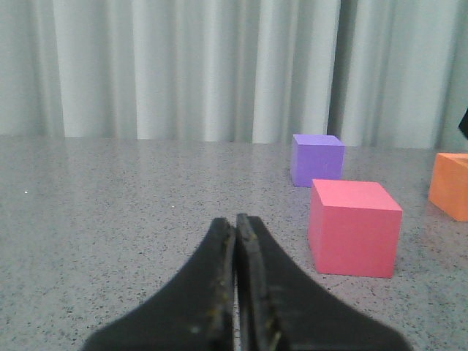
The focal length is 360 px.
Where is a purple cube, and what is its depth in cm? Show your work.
Pixel: (317, 155)
Edges: (291, 160), (342, 160)
Size in pixels = 342 - 291 = 51 px
True size ≈ 6.8 cm
Depth = focal length * true size / size in pixels = 360 * 6.8 / 51 = 48.0 cm
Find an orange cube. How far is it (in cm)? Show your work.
Pixel: (449, 184)
Edges: (448, 153), (448, 213)
Size in pixels = 213 - 153 = 60 px
True size ≈ 6.9 cm
Depth = focal length * true size / size in pixels = 360 * 6.9 / 60 = 41.4 cm
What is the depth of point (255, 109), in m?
0.70
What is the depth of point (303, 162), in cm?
47.6
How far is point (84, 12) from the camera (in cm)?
66.0
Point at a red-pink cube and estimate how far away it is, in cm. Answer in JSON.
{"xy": [355, 219], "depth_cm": 28.1}
